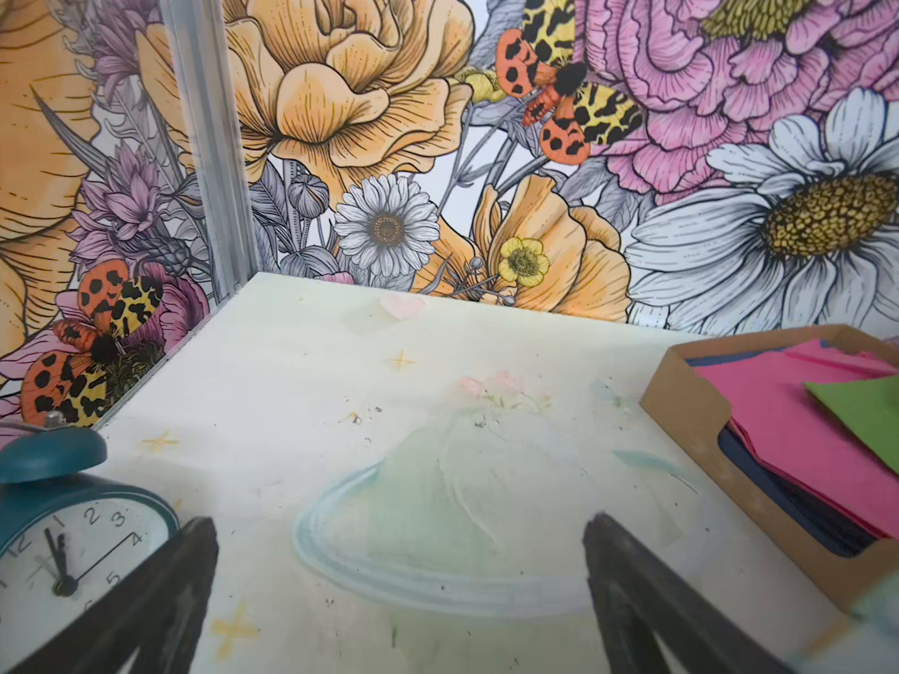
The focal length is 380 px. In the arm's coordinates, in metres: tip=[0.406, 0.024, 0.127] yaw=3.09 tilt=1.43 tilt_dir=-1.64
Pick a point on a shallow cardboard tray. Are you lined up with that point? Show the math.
Shallow cardboard tray: pixel (694, 420)
Where the gripper would land, going straight down: below the picture
Offset right in the picture ≈ 0.226 m
Offset up in the picture ≈ 0.145 m
Picture right, in the arm's axes = (cos(yaw), sin(yaw)) = (cos(3.09), sin(3.09)) = (-0.999, 0.052)
Picture up, in the arm's axes = (-sin(yaw), cos(yaw)) = (-0.052, -0.999)
Move = offset right × picture right + offset up × picture up = 0.226 × (-0.999, 0.052) + 0.145 × (-0.052, -0.999) = (-0.233, -0.133) m
Goal = tip + move = (0.406, 0.024) + (-0.233, -0.133) = (0.173, -0.109) m
Length of the move = √((-0.233)² + (-0.133)²) = 0.268 m
Lined up (within 0.02 m)? 0.268 ≥ 0.02, so no
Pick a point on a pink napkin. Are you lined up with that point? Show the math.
Pink napkin: pixel (822, 431)
Where the gripper would land, going straight down: below the picture
Offset right in the picture ≈ 0.291 m
Offset up in the picture ≈ 0.121 m
Picture right, in the arm's axes = (cos(yaw), sin(yaw)) = (cos(3.09), sin(3.09)) = (-0.999, 0.052)
Picture up, in the arm's axes = (-sin(yaw), cos(yaw)) = (-0.052, -0.999)
Move = offset right × picture right + offset up × picture up = 0.291 × (-0.999, 0.052) + 0.121 × (-0.052, -0.999) = (-0.297, -0.106) m
Goal = tip + move = (0.406, 0.024) + (-0.297, -0.106) = (0.109, -0.082) m
Length of the move = √((-0.297)² + (-0.106)²) = 0.315 m
Lined up (within 0.02 m)? 0.315 ≥ 0.02, so no
